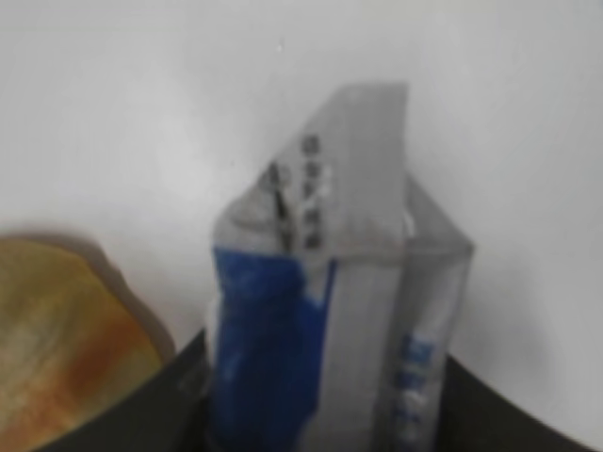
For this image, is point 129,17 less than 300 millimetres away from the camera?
Yes

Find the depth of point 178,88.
About 13.6 centimetres

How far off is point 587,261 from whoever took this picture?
About 14.9 centimetres

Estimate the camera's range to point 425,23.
About 13.7 centimetres

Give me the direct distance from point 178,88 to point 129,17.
About 2.3 centimetres

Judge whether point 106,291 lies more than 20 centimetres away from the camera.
No

